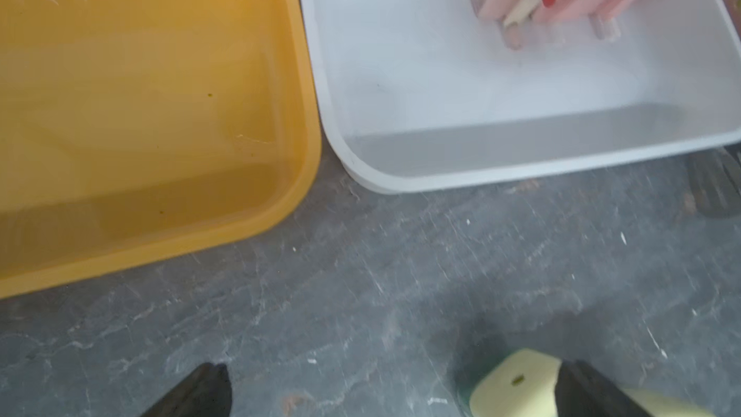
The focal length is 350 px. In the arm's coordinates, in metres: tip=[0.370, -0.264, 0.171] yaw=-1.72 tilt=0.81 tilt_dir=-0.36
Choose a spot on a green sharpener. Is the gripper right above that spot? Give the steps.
Green sharpener: at (507, 404)
Spot straight below the gripper: (341, 328)
Gap right in the picture ~ 0.087 m
Gap up in the picture ~ -0.033 m
Picture right, in the arm's axes = (cos(yaw), sin(yaw)) = (cos(-1.72), sin(-1.72)) = (-0.149, -0.989)
Picture up, in the arm's axes = (-sin(yaw), cos(yaw)) = (0.989, -0.149)
Move = gap right * picture right + gap up * picture up = 0.087 * (-0.149, -0.989) + (-0.033) * (0.989, -0.149) = (-0.046, -0.081) m
Goal = tip + move = (0.370, -0.264) + (-0.046, -0.081) = (0.324, -0.345) m
Distance to move = sqrt((-0.046)**2 + (-0.081)**2) = 0.093 m
Lined up (within 0.02 m)? 0.093 >= 0.02, so no
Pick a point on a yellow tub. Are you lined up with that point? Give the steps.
Yellow tub: at (81, 77)
Spot straight below the gripper: (341, 328)
Gap right in the picture ~ -0.193 m
Gap up in the picture ~ 0.163 m
Picture right, in the arm's axes = (cos(yaw), sin(yaw)) = (cos(-1.72), sin(-1.72)) = (-0.149, -0.989)
Picture up, in the arm's axes = (-sin(yaw), cos(yaw)) = (0.989, -0.149)
Move = gap right * picture right + gap up * picture up = -0.193 * (-0.149, -0.989) + 0.163 * (0.989, -0.149) = (0.190, 0.167) m
Goal = tip + move = (0.370, -0.264) + (0.190, 0.167) = (0.560, -0.097) m
Distance to move = sqrt(0.190**2 + 0.167**2) = 0.253 m
Lined up (within 0.02 m)? 0.253 >= 0.02, so no
